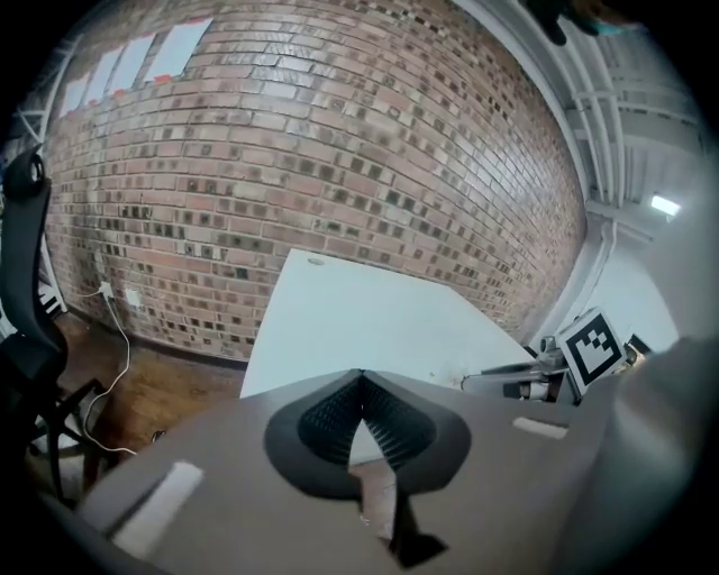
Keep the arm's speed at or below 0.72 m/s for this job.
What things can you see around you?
White table, wall, black chair, white cable, black-and-white marker, papers, ceiling light

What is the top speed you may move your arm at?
The arm may move at up to 0.72 m/s.

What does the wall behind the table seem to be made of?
The wall seems to be made of bricks.

What's the range from the camera to the brick wall at [336, 145] in cm?
46.4 centimeters.

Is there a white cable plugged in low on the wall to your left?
Yes, a white cable is plugged in low on the wall at the left.

